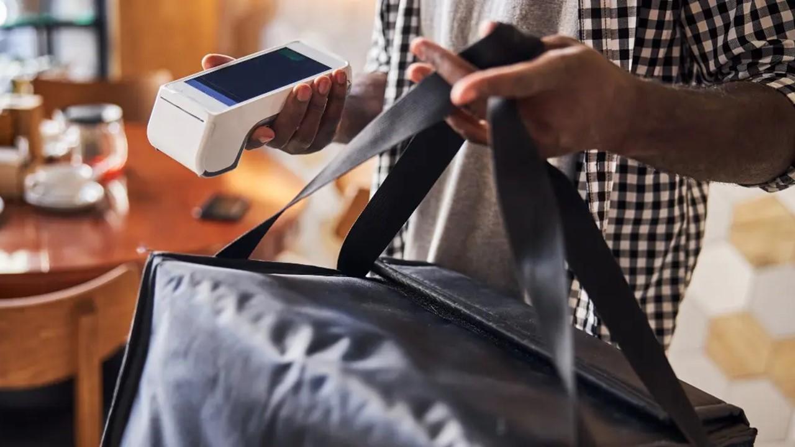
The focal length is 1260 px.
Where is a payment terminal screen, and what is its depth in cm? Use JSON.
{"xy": [257, 76], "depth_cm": 115.6}
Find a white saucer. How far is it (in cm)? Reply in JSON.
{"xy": [63, 187], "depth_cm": 218.4}
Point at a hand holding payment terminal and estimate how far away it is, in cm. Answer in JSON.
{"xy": [230, 105], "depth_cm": 110.8}
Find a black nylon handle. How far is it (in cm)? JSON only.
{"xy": [397, 125], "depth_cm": 96.7}
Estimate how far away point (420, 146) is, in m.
1.060
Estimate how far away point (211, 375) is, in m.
0.996
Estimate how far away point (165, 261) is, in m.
1.085
